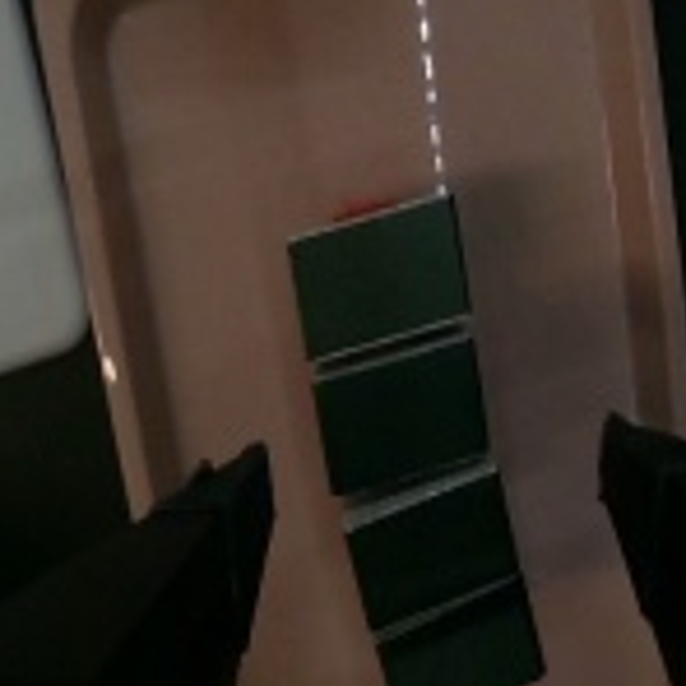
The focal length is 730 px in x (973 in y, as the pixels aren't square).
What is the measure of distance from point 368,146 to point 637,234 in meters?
0.077

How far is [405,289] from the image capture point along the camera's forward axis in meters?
0.162

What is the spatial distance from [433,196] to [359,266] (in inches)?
0.79

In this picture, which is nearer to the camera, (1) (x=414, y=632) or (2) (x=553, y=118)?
(1) (x=414, y=632)

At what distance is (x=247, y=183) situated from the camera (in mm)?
197

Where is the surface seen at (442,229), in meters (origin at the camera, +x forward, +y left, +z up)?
(0.160, -0.022, 0.019)

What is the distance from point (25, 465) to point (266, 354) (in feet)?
0.223

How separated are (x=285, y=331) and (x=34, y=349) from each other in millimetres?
65

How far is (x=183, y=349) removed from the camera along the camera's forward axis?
0.656 feet

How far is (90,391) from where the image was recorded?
199mm

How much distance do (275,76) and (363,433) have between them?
0.256ft

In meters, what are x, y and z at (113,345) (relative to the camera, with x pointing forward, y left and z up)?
(0.193, 0.059, -0.001)

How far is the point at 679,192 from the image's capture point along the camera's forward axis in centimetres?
20.2

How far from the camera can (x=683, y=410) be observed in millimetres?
197

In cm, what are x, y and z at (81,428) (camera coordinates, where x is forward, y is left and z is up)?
(20.0, 7.0, -1.7)

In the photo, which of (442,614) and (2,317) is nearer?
(442,614)

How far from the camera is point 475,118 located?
0.651ft

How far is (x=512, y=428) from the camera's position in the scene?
205 mm

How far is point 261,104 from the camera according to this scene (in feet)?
0.644

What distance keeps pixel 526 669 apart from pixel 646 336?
0.080m

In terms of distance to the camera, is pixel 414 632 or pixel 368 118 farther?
pixel 368 118
